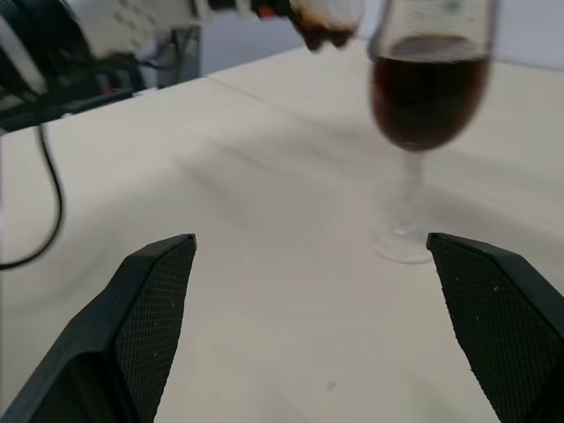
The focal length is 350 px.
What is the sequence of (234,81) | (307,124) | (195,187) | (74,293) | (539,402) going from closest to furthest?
(539,402), (74,293), (195,187), (307,124), (234,81)

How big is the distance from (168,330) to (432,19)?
0.196 metres

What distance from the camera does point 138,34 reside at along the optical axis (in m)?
0.251

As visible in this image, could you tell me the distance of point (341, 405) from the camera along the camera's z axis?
18.0cm

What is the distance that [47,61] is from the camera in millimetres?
229

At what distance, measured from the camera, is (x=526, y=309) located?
0.211 ft

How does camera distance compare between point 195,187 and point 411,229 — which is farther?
point 195,187

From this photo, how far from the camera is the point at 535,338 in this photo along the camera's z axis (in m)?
0.062

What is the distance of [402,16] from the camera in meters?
0.186

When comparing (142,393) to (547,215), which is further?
(547,215)

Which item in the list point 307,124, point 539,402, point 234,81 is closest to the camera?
point 539,402

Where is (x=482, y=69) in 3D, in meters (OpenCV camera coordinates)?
(0.111, -0.077, 0.186)

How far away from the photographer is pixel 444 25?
0.594 ft

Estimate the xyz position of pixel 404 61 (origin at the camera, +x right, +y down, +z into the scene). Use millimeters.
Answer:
(69, -81, 186)

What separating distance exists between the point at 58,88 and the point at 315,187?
0.230m

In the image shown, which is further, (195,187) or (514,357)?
(195,187)

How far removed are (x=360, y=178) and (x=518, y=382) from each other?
0.295 metres

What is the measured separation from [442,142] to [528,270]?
0.158 m

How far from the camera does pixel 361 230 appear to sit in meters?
0.288

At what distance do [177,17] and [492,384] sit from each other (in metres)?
0.292

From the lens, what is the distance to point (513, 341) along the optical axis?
0.222ft

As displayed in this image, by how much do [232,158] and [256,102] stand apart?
173 millimetres

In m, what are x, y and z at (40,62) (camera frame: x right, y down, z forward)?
(-0.157, -0.099, 0.227)
